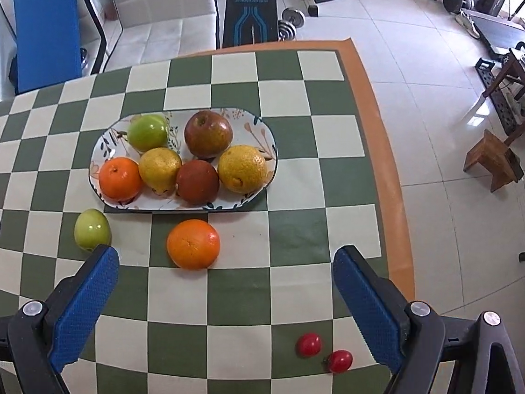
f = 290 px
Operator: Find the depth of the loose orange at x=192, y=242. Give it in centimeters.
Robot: 32.8
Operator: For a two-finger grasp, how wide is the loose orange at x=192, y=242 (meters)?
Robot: 0.066
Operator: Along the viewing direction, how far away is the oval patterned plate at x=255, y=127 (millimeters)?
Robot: 415
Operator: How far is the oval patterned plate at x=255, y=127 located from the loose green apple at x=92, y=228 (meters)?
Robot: 0.271
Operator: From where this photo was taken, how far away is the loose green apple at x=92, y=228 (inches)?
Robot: 13.9
